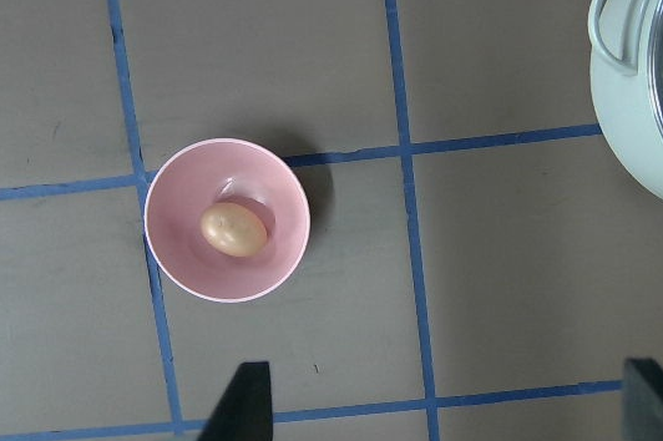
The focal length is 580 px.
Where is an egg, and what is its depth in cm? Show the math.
Position in the image: (233, 228)
Edges: (210, 207), (255, 252)
Size in the image = √((255 - 210)² + (252 - 207)²) = 64 px
Actual size ≈ 5.4 cm
Distance from the camera = focal length × actual size / size in the image = 580 × 5.4 / 64 = 48.9 cm
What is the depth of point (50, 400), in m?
0.545
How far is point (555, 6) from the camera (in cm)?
49.7
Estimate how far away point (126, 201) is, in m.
0.523
